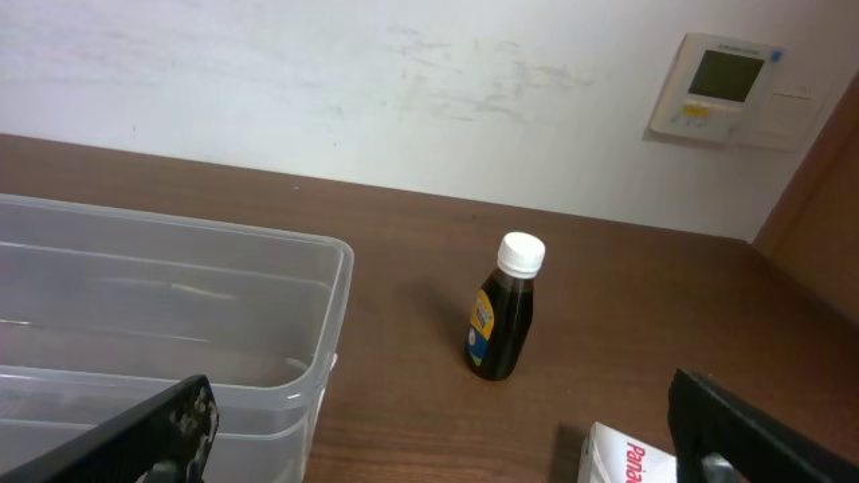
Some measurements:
1. To get the container at pixel (150, 299) over to the white cap at pixel (524, 248), would it have to go right or left in the image?
(1) left (2) right
2
2. Is the dark bottle at pixel (502, 310) sitting left or right of the container at pixel (150, 299) in the photo?
(1) left (2) right
2
